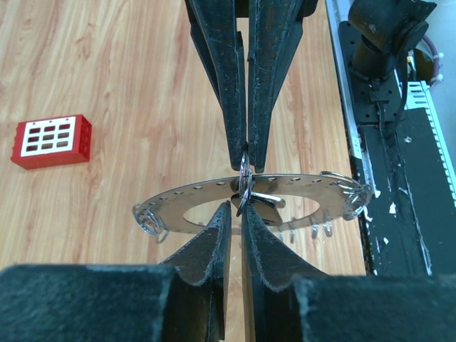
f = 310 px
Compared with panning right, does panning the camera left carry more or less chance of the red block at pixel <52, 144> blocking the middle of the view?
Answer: More.
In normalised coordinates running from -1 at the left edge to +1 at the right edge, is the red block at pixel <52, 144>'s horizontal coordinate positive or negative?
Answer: Negative.
